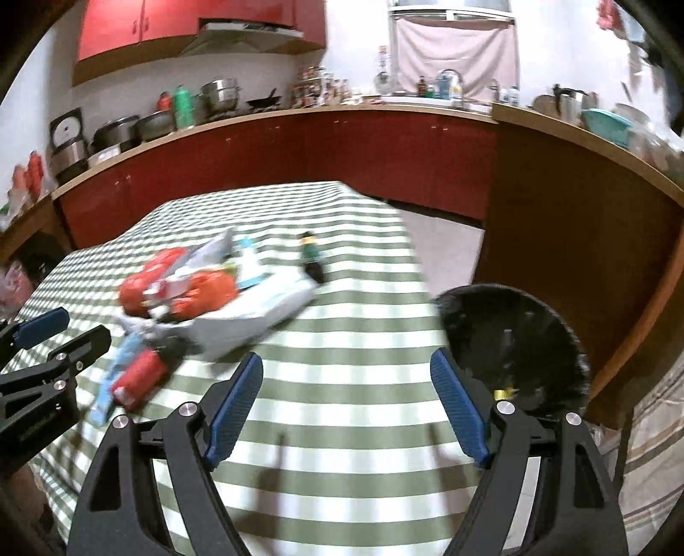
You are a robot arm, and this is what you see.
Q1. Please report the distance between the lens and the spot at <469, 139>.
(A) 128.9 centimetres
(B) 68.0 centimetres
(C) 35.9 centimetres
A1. A

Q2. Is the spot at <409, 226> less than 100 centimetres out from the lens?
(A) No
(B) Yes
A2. A

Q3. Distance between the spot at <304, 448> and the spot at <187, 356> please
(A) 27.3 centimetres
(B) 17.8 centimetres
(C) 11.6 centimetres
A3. C

